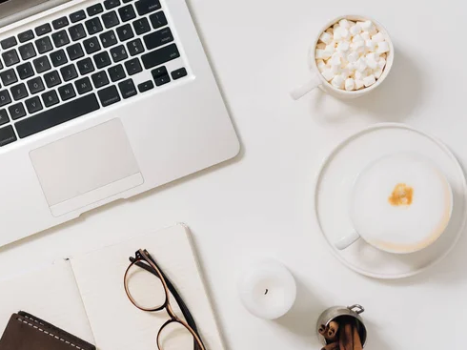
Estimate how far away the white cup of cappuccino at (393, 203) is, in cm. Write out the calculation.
Edges: (349, 203), (452, 203)
True size ≈ 10.7 cm
Size in the image = 452 − 349 = 103 px
Focal length ≈ 520 px
Distance from the camera = focal length × true size ÷ size in the image = 520 × 10.7 ÷ 103 = 54.0 cm
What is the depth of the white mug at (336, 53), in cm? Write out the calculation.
Edges: (290, 96), (388, 33)
True size ≈ 12.8 cm
Size in the image = √((388 − 290)² + (96 − 33)²) = 117 px
Distance from the camera = focal length × true size ÷ size in the image = 520 × 12.8 ÷ 117 = 56.9 cm
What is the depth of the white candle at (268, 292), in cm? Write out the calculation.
Edges: (268, 258), (268, 320)
True size ≈ 7.0 cm
Size in the image = 320 − 258 = 62 px
Distance from the camera = focal length × true size ÷ size in the image = 520 × 7.0 ÷ 62 = 58.7 cm
